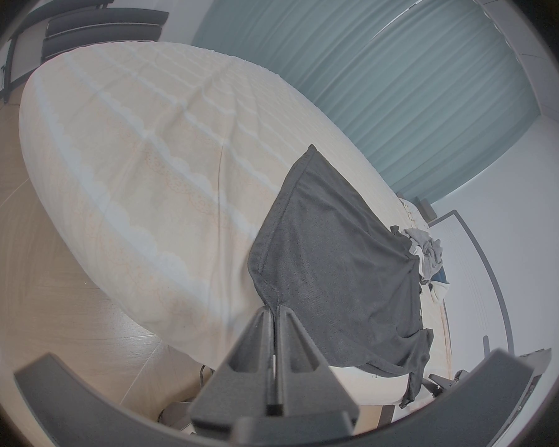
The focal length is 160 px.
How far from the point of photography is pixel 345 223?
10.52 inches

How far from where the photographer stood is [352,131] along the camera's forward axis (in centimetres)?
133.8

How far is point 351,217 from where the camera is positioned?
29.5cm

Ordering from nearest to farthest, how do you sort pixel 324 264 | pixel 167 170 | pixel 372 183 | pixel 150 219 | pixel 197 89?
pixel 150 219
pixel 167 170
pixel 324 264
pixel 197 89
pixel 372 183

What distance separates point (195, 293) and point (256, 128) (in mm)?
273

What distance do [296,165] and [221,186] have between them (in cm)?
16.0

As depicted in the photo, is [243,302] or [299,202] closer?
[243,302]

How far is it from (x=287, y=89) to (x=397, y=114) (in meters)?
1.104

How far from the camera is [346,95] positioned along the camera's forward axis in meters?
1.151

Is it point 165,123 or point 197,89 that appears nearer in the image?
point 165,123

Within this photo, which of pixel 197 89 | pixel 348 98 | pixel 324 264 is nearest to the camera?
pixel 324 264

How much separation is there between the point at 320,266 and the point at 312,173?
168 mm

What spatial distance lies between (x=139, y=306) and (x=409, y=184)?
7.007 ft

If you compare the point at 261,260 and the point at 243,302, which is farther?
the point at 261,260

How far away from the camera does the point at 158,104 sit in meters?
0.149

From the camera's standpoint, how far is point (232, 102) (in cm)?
26.0

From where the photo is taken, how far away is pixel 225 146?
18.7 centimetres

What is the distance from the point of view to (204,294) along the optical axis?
0.340 feet

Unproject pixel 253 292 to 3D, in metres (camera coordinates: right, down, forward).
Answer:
(-0.020, 0.056, 0.123)

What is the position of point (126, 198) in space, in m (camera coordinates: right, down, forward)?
(-0.117, -0.020, 0.093)

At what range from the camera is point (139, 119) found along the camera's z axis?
12.5 centimetres

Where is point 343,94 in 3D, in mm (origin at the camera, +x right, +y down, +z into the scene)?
(575, -1141, 1156)

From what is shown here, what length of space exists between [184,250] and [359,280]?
0.229 meters
